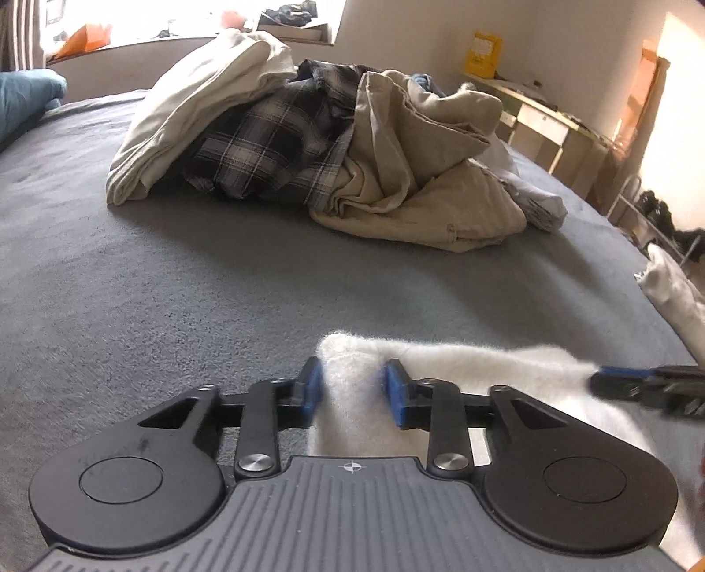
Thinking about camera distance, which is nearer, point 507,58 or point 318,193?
point 318,193

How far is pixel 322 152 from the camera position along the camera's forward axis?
30.1cm

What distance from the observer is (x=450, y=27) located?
4.529ft

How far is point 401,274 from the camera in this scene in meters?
0.280

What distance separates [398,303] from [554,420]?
0.605 feet

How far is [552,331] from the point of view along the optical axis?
268 millimetres

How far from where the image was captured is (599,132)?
129.4 centimetres

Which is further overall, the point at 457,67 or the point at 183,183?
the point at 457,67

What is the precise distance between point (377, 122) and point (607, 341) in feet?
1.089

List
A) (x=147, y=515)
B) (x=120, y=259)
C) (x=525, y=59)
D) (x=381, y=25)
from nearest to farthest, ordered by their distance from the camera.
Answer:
(x=147, y=515) < (x=120, y=259) < (x=381, y=25) < (x=525, y=59)

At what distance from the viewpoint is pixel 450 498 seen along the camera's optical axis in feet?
0.170

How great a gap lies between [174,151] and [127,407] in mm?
238

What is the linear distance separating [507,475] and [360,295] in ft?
0.657

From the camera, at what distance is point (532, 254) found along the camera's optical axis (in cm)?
36.6

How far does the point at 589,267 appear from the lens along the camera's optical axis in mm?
388

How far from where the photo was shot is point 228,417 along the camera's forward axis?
9.0cm

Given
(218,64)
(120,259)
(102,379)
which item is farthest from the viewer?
(218,64)

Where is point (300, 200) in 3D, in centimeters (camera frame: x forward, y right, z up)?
(29.6, -4.8, 7.9)

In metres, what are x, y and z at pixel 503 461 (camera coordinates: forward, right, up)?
(0.059, 0.033, -0.039)

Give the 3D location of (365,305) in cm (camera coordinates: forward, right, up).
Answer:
(24.5, 1.1, -1.5)

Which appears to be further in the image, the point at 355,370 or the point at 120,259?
the point at 120,259

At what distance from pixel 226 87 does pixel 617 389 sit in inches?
16.48

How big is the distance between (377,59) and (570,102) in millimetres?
1168
